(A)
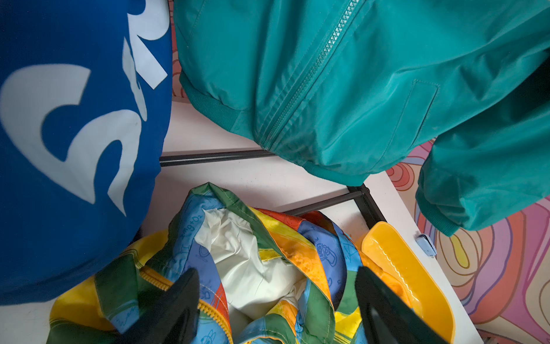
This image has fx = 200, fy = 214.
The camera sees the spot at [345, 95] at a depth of 0.198 m.
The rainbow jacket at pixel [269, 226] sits 0.266 m from the camera.
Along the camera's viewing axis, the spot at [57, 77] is 0.092 m out.
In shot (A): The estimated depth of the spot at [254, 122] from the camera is 0.258 m.
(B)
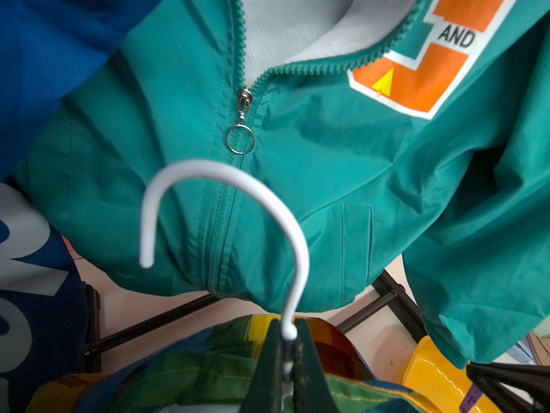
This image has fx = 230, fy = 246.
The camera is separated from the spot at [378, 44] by 0.104 m.
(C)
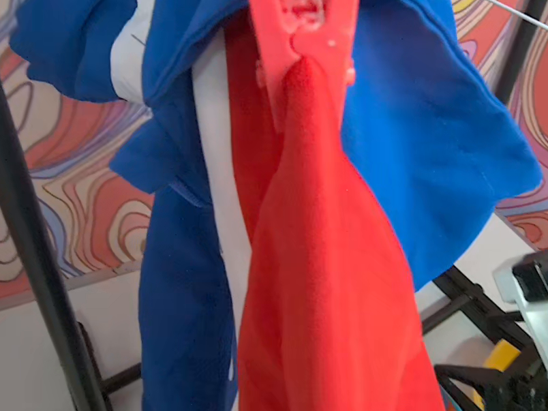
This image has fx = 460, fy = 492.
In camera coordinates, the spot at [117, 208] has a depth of 0.765 m.
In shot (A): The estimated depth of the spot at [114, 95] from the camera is 0.124 m.
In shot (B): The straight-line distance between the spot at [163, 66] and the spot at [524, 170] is 0.205 m.
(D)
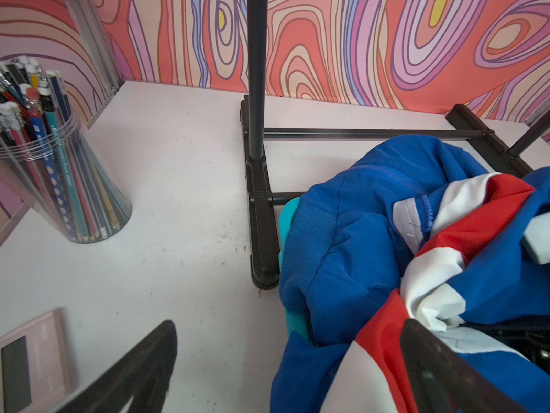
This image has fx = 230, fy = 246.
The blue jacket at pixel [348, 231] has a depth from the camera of 0.191 m.
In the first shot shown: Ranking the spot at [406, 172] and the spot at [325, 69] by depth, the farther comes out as the spot at [406, 172].
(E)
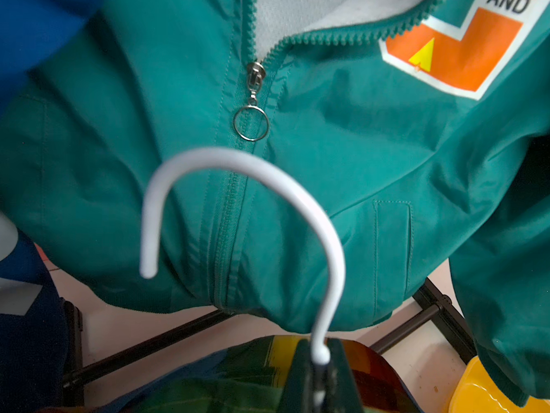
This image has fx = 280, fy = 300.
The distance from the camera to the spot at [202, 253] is 0.194 m.
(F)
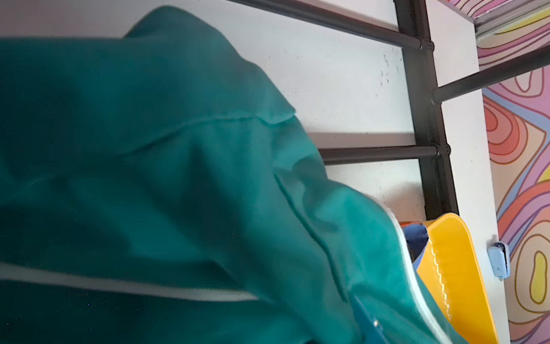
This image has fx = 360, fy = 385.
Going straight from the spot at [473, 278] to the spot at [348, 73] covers 0.327 m.
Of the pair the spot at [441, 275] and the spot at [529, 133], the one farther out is the spot at [529, 133].
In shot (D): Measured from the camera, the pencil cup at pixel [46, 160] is 0.228 m away.
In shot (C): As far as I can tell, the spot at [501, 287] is 0.378 m from the camera.
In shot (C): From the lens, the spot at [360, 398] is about 0.068 m away.
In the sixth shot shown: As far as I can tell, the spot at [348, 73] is 0.471 m from the camera.
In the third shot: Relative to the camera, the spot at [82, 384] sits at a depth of 0.453 m.
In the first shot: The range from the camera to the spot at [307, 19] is 0.165 m.
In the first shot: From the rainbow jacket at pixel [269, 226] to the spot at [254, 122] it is 0.130 m.
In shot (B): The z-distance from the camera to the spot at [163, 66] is 0.134 m.
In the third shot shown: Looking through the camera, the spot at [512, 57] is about 0.560 m away.
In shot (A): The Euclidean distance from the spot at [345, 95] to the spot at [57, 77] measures 0.205 m.
